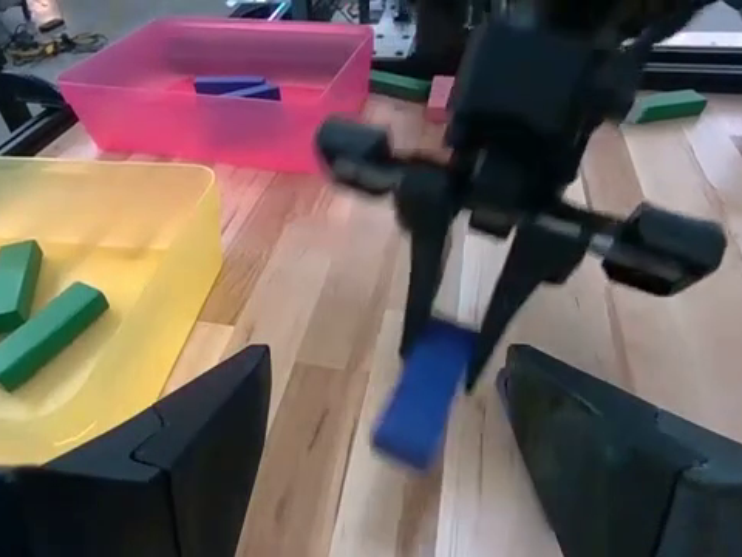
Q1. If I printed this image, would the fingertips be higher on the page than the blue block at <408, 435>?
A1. Yes.

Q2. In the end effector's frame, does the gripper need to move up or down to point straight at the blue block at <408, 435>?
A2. In the tool frame, pointing straight at the blue block at <408, 435> requires the gripper to move down.

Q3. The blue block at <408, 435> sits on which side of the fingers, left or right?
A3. Hmm, right.

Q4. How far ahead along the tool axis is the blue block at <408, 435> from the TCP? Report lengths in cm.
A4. Around 6.8 centimetres to go.

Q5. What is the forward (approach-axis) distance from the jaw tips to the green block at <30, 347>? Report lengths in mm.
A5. 156 millimetres along the approach axis.

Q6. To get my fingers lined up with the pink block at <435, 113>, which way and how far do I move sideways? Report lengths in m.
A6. 0.072 metres to the right, more or less.

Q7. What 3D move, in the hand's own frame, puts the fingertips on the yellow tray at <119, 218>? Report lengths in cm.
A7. In the end effector's frame, the offset from the fingertips to the yellow tray at <119, 218> is 17.9 centimetres to the left, 2.5 centimetres down and 26.4 centimetres forward.

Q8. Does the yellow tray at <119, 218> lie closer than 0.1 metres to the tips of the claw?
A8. No.

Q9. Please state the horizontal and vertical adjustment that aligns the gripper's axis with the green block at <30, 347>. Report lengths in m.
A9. The alignment correction needed for the green block at <30, 347> in the gripper's own frame is 0.192 metres to the left and 0.076 metres down.

